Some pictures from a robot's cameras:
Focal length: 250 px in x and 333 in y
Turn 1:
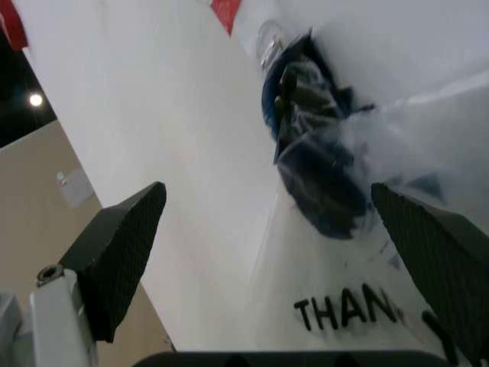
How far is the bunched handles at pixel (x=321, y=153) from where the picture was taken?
About 5.8 inches
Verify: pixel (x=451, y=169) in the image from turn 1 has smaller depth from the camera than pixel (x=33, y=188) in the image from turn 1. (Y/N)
Y
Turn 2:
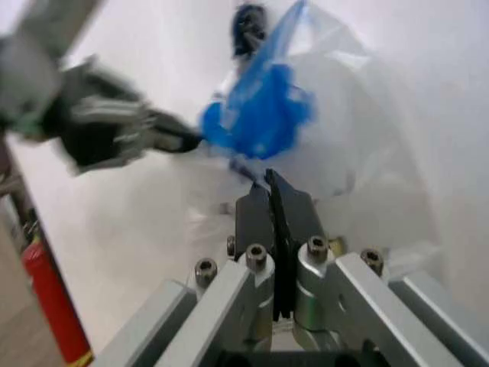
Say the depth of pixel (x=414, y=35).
About 11.6 inches
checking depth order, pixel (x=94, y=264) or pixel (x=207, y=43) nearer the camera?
Pixel (x=207, y=43)
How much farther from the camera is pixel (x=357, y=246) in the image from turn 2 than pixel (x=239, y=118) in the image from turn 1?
4.2 inches
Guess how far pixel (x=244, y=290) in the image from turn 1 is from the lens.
About 13.1 inches
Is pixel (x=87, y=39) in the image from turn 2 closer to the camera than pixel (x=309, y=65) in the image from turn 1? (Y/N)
N
